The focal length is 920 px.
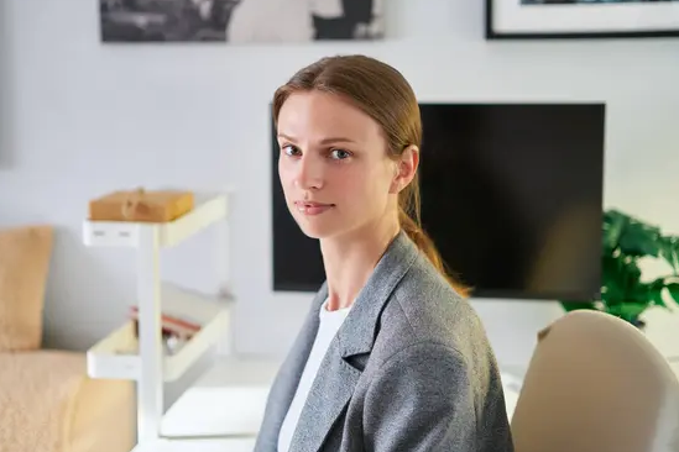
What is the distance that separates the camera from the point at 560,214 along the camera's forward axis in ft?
5.92

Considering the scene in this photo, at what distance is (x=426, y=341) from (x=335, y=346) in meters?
0.14

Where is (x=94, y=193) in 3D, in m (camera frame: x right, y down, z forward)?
(-0.58, -0.08, 2.19)

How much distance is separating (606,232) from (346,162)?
1.02 m

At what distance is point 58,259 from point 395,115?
56.4 inches

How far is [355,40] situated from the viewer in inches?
79.8

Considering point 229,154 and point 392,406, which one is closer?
point 392,406

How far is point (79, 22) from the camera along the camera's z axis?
6.99 feet

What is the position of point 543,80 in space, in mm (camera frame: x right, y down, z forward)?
(444, -316, 1997)

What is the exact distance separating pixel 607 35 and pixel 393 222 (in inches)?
42.7

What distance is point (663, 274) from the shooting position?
203 centimetres

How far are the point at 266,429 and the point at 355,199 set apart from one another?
14.2 inches

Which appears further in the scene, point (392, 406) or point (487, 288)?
point (487, 288)

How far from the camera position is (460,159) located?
5.90 feet

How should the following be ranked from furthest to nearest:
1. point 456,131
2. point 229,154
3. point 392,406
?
point 229,154, point 456,131, point 392,406

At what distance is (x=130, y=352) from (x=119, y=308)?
40 cm

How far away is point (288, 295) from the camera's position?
2.16 m

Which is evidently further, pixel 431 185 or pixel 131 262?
pixel 131 262

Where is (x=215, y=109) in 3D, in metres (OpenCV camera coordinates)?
(-0.28, -0.27, 2.11)

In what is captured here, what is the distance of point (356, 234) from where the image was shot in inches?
40.9

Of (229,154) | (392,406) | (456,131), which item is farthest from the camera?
(229,154)

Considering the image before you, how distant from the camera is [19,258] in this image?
6.97 ft

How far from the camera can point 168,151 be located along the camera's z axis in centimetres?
214
